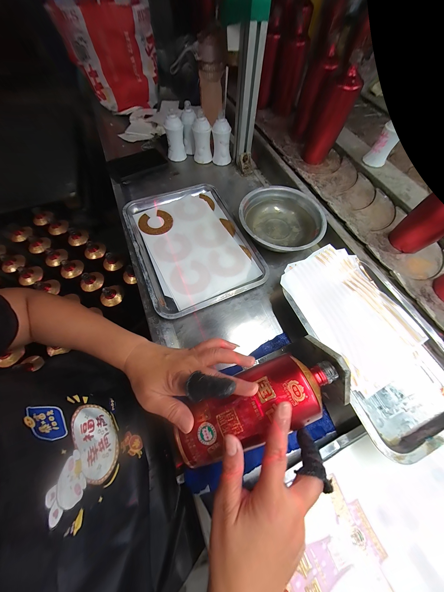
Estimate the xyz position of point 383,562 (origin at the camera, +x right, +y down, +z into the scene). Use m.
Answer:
(0.208, 0.346, 0.242)

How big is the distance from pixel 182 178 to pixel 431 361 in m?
0.729

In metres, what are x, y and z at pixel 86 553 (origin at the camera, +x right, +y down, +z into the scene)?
(-0.118, 0.225, 0.163)

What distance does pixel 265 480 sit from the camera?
172 mm

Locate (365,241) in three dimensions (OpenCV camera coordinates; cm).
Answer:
(34.4, -13.1, 44.7)

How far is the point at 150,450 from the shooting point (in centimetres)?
30.4

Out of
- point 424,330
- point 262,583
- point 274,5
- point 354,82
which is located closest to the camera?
point 262,583

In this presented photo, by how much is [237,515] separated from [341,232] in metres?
0.526

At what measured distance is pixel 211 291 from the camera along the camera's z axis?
398mm

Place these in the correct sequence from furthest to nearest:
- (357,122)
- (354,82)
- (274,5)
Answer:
(357,122) → (274,5) → (354,82)

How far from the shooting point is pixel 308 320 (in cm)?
33.6

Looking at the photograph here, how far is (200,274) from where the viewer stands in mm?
419

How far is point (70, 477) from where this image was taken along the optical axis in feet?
0.579

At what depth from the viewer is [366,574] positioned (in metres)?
0.237

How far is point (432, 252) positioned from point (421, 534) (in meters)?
0.512

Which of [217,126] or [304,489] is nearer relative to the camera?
[304,489]

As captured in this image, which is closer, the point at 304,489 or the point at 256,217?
the point at 304,489

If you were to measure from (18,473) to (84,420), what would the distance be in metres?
0.082

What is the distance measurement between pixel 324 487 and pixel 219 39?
33.63 inches

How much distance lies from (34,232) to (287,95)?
3.502 feet

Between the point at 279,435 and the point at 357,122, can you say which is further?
the point at 357,122

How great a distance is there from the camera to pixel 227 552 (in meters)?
0.155

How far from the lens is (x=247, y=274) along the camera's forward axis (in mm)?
421
